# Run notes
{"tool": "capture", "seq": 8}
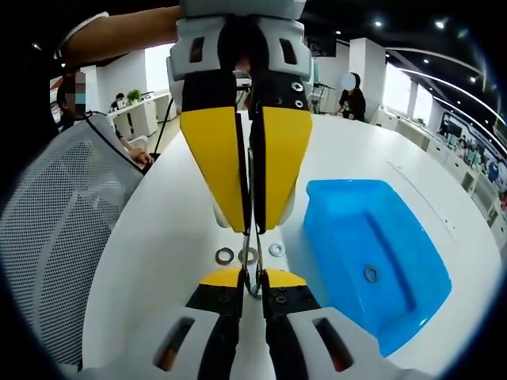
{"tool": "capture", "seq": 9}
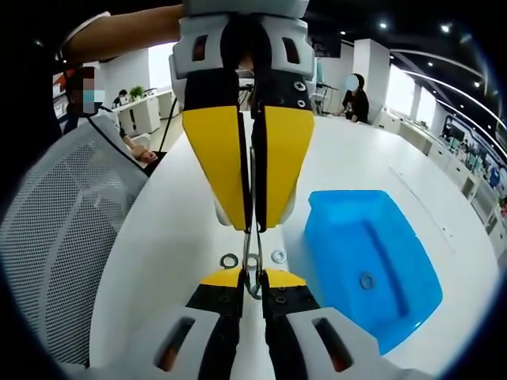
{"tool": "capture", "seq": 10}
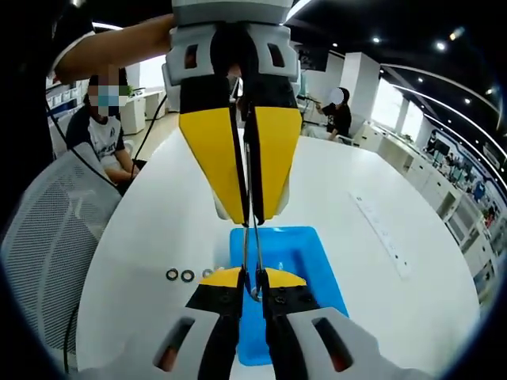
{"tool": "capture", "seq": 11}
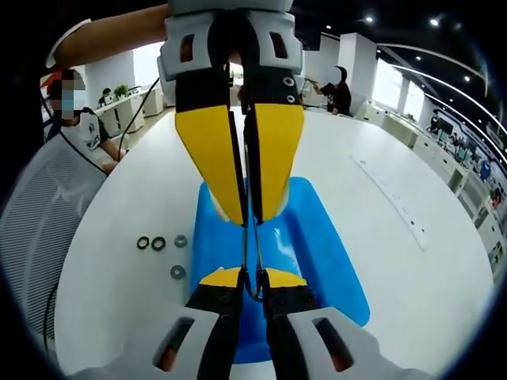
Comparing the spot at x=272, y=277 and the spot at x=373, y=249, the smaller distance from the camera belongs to the spot at x=272, y=277.
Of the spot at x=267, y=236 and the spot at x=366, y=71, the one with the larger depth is the spot at x=366, y=71.
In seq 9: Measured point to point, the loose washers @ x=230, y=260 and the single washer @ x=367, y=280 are 15.2 centimetres apart.
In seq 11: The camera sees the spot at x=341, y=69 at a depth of 144.3 centimetres.
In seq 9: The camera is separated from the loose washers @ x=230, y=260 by 16.0 centimetres.
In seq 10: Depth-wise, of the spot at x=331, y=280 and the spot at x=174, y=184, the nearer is the spot at x=331, y=280.
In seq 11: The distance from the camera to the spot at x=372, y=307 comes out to 11.7 centimetres.
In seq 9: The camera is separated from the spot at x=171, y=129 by 277.0 centimetres.
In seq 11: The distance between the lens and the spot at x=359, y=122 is 72.3 centimetres.
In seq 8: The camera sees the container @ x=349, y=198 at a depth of 17.7 centimetres.
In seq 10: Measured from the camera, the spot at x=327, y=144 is 74.8 centimetres away.
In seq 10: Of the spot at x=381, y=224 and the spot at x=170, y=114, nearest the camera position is the spot at x=381, y=224.
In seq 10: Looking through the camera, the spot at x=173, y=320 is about 4.6 centimetres away.
